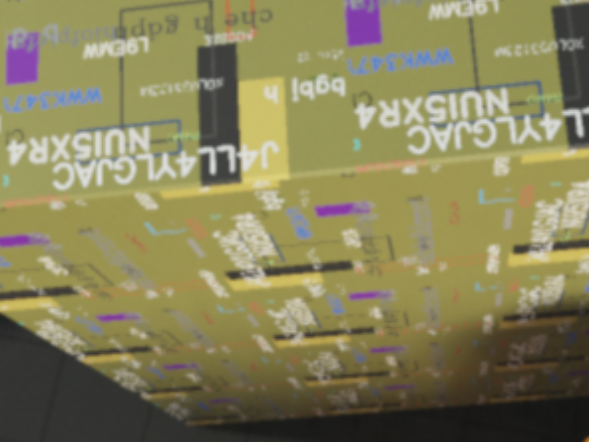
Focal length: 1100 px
Work out how far the spot at (x=271, y=389) is from the camera's viewpoint. Report lengths in m. 0.427 m
Is the spot at (x=96, y=16) further back in the scene than the spot at (x=584, y=307)? Return a boolean. False
From the camera, how far is the spot at (x=466, y=106)? Report lengths in m. 0.216 m
Work out how far the spot at (x=398, y=40) is from the camera's viewpoint. Report lengths in m. 0.223 m
what's the real distance the spot at (x=584, y=307) to the spot at (x=466, y=106)
Report lengths in m. 0.133 m
